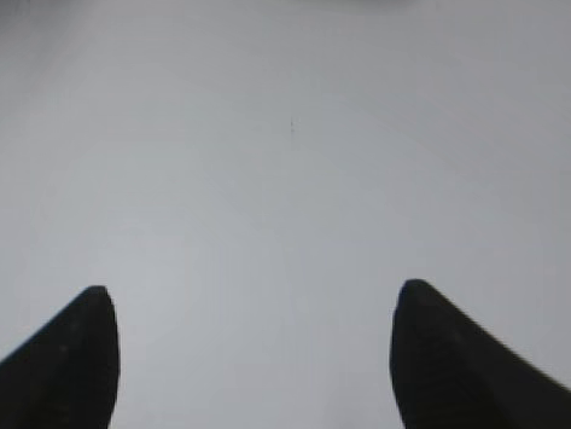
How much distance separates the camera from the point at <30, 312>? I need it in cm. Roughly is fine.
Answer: 35 centimetres.
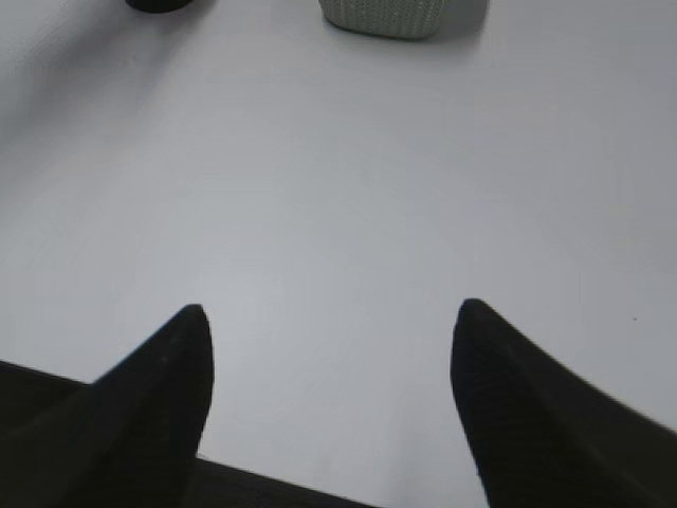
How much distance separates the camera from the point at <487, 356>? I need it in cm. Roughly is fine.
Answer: 10 centimetres.
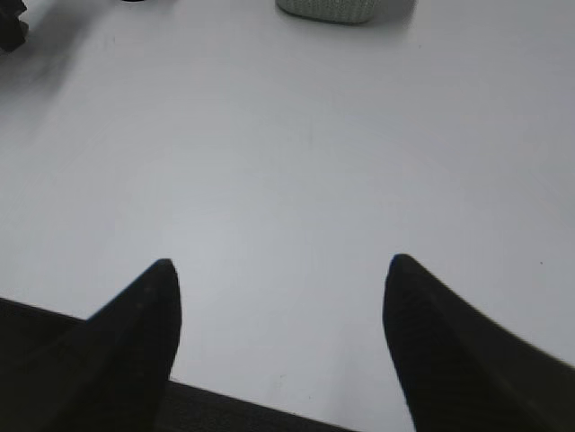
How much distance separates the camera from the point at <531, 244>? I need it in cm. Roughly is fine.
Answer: 37 centimetres.
